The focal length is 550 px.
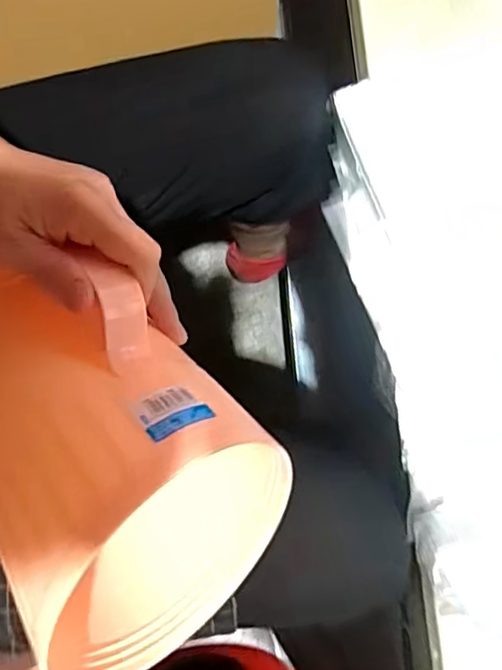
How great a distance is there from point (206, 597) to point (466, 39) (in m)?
0.441

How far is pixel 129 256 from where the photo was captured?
0.276m

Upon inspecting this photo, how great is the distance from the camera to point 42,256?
0.260 metres

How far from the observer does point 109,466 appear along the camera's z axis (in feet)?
0.772

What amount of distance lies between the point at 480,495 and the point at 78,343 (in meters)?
0.313

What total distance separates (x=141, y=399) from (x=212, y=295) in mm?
808

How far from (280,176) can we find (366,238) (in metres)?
0.095

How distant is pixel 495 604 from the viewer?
1.490 feet

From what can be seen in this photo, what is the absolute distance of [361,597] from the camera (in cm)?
46.0

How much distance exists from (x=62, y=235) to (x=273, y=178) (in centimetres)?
24.9

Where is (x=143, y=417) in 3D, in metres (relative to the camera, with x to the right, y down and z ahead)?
(-0.049, 0.031, 0.252)

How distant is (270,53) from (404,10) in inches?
4.89

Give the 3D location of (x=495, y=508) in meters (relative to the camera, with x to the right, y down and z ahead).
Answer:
(0.161, 0.106, 0.446)

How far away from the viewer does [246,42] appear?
0.394 metres

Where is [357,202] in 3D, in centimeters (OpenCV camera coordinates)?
(8.1, -11.0, 43.1)

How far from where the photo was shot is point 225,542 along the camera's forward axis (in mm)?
334

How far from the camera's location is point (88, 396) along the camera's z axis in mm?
257

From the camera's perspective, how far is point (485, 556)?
0.444 meters
